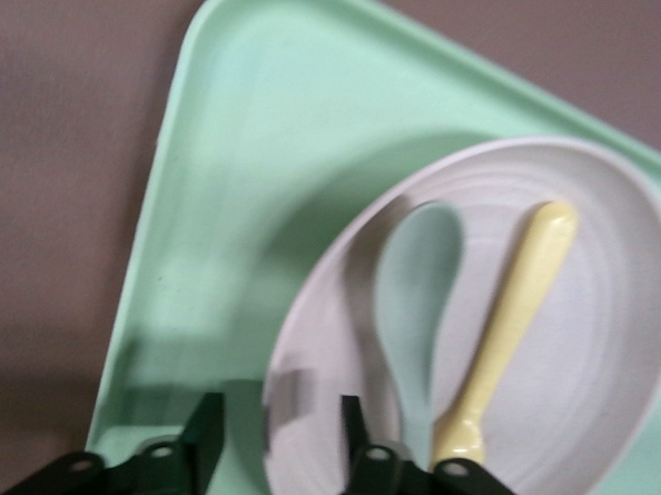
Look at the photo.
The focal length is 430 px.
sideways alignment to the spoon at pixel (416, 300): 50 millimetres to the right
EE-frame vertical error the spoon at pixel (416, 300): 52 millimetres up
